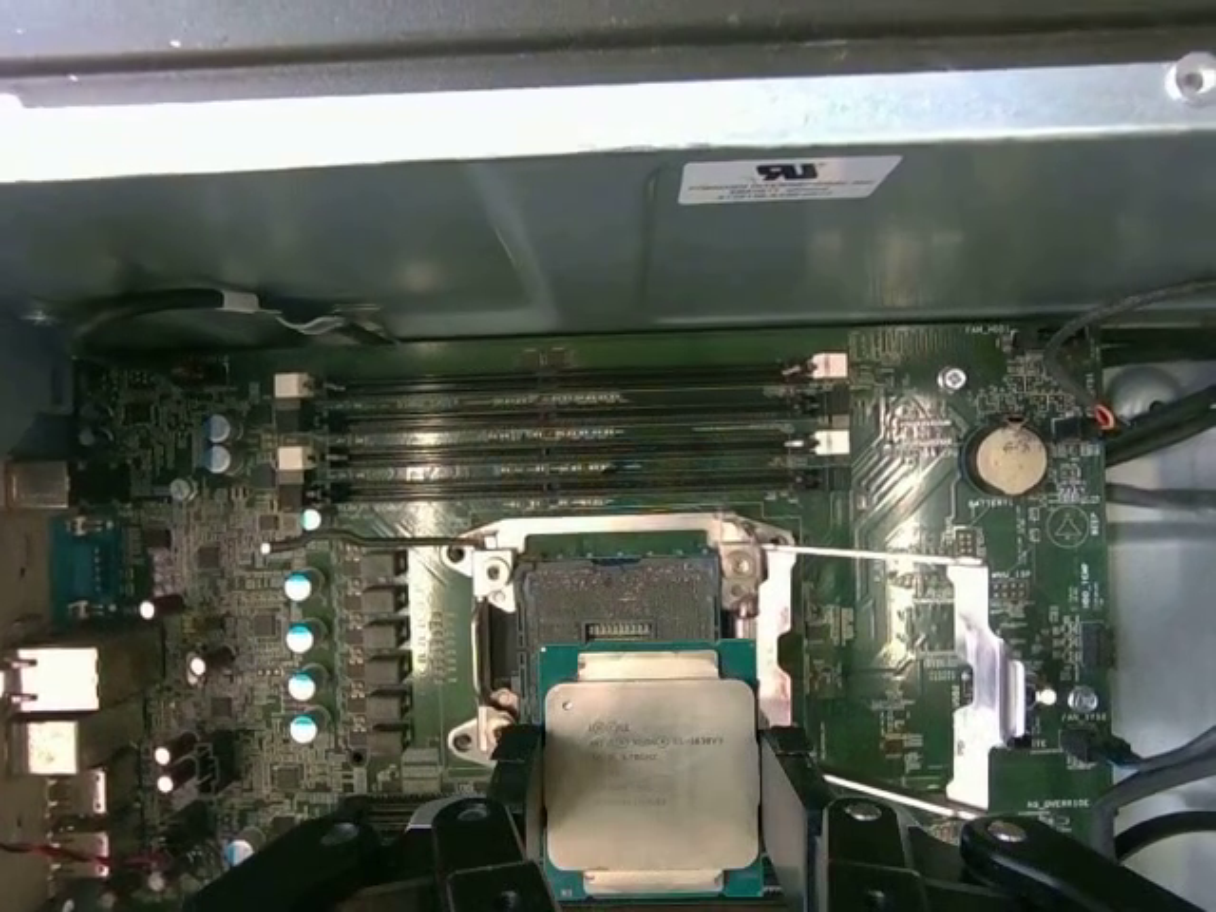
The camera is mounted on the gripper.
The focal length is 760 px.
Of the two, the cpu cover and the coin battery, the one nearest the camera is the cpu cover.
For the coin battery, the width is 23 mm.
